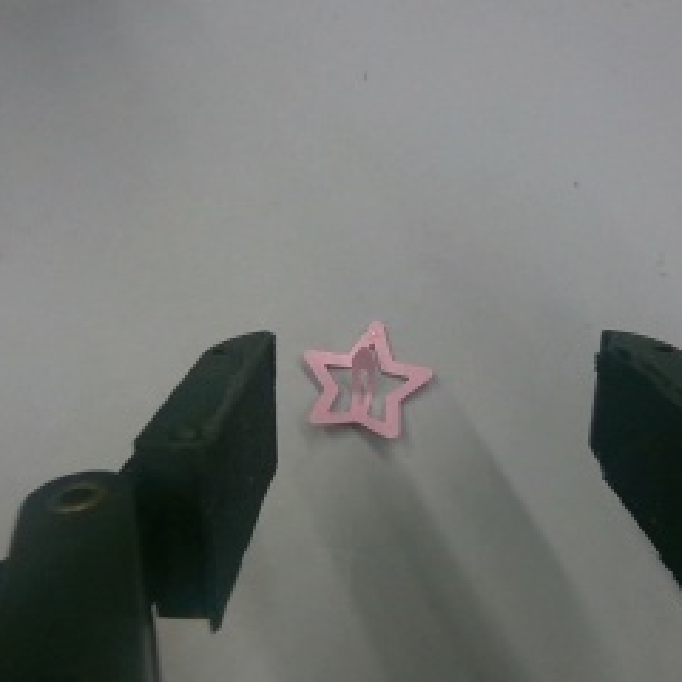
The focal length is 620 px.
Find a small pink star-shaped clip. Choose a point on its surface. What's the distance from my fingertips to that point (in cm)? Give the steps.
Where the fingertips would meet: at (431, 388), depth ~ 11.2 cm
Small pink star-shaped clip: at (367, 362), depth ~ 13.9 cm
Forward = object depth - fingertip depth = 13.9 - 11.2 = 2.7 cm
Right of the fingertips ~ -1.2 cm
Down from the fingertips ~ -0.4 cm
Distance = sqrt(forward**2 + right**2 + down**2) = sqrt(2.7**2 + (-1.2)**2 + (-0.4)**2) = 3.0 cm
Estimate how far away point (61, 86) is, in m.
0.18
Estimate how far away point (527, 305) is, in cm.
14.6
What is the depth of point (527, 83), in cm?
18.0
